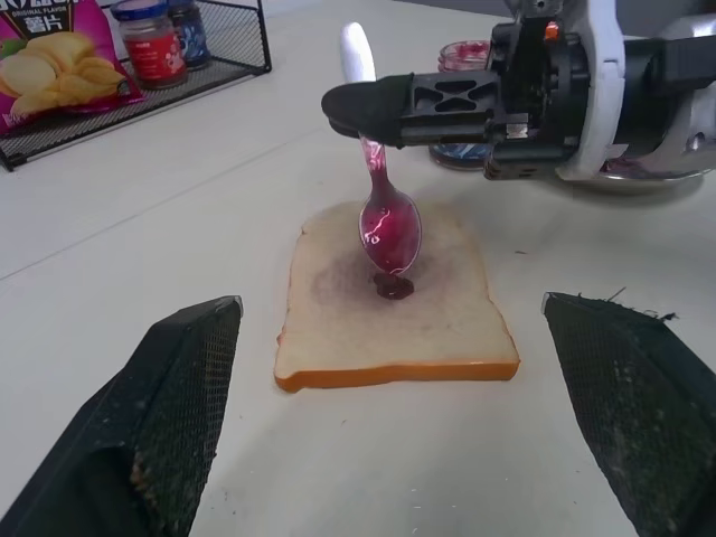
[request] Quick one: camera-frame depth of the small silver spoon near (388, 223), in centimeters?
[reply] ~19 cm.
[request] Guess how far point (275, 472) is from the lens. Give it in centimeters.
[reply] ~17 cm.
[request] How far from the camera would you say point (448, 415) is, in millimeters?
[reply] ~185 mm.
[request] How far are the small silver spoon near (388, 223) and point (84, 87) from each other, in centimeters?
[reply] ~38 cm.
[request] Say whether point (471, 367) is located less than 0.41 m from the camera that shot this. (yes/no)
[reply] Yes.
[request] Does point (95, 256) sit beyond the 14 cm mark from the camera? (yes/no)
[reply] Yes.
